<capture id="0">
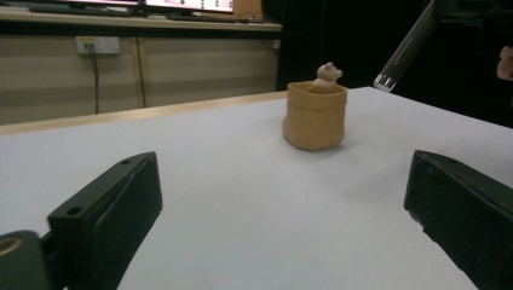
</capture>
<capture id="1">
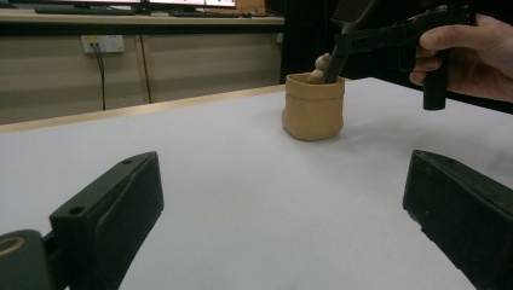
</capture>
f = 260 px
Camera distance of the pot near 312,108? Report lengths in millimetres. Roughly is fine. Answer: Roughly 327 mm.
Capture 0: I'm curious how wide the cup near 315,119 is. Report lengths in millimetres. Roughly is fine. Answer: Roughly 75 mm.
